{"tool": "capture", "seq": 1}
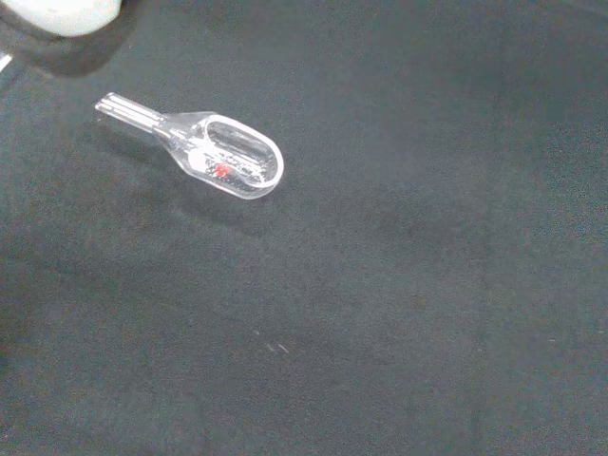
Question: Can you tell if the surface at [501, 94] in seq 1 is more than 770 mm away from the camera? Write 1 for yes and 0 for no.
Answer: 0

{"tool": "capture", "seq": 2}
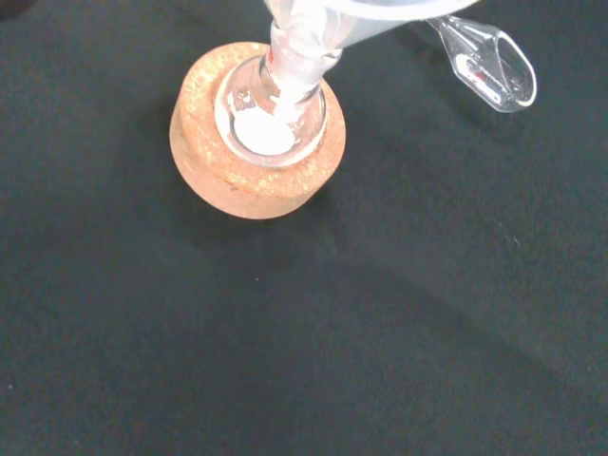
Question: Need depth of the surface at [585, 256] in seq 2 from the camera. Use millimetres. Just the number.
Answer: 352

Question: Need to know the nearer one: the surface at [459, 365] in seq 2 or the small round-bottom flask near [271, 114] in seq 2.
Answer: small round-bottom flask near [271, 114] in seq 2

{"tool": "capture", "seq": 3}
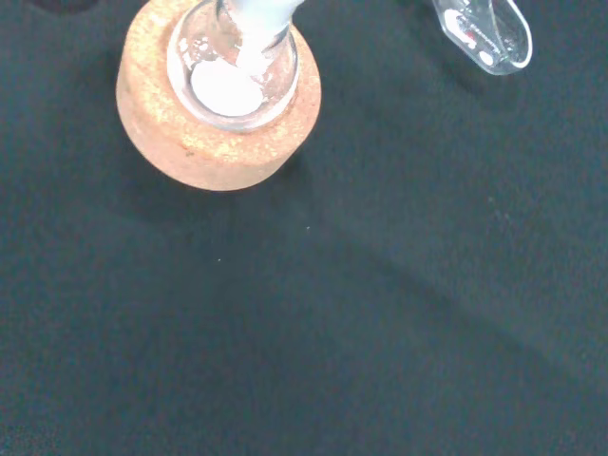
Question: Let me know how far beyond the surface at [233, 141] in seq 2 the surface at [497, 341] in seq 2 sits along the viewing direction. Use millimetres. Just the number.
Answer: 58

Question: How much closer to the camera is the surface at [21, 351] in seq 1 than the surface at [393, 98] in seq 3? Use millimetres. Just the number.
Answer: 47

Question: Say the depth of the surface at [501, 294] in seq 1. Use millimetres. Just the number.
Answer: 314

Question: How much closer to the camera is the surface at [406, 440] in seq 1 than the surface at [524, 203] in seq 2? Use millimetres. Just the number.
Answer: 85

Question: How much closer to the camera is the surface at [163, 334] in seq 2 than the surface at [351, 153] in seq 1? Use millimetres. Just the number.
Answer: 103

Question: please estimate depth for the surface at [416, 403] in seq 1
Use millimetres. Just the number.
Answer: 272

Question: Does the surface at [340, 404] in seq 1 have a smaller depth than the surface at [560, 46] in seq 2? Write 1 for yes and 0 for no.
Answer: 1

